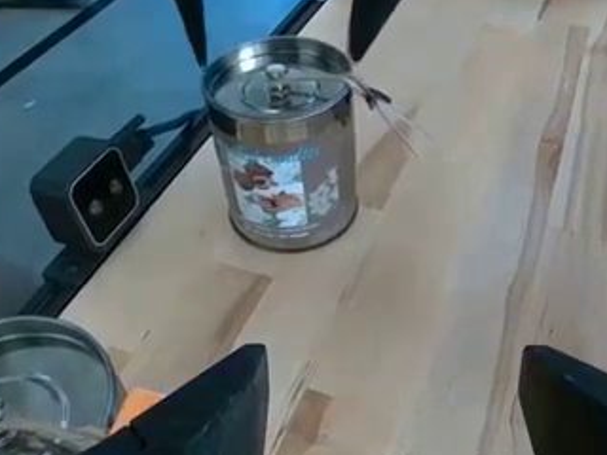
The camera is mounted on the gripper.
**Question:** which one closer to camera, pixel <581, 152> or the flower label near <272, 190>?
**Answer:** The flower label near <272, 190>.

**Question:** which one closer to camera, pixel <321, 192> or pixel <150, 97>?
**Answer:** Pixel <321, 192>.

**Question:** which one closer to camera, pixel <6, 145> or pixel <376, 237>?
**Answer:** Pixel <376, 237>.

